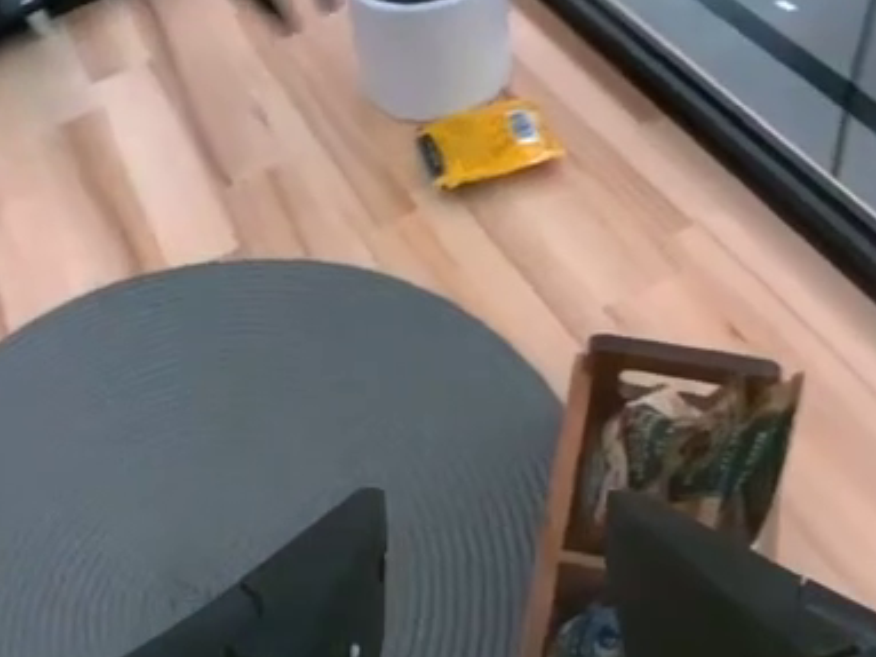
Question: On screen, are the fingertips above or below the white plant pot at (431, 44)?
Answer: below

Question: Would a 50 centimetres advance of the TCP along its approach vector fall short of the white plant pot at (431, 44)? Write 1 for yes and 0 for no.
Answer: 0

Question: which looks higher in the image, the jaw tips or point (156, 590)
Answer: the jaw tips

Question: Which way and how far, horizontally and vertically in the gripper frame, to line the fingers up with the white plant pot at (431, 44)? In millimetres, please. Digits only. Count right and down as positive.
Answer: (-12, -92)

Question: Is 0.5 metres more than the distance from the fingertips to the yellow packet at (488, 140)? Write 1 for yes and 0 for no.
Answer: 1

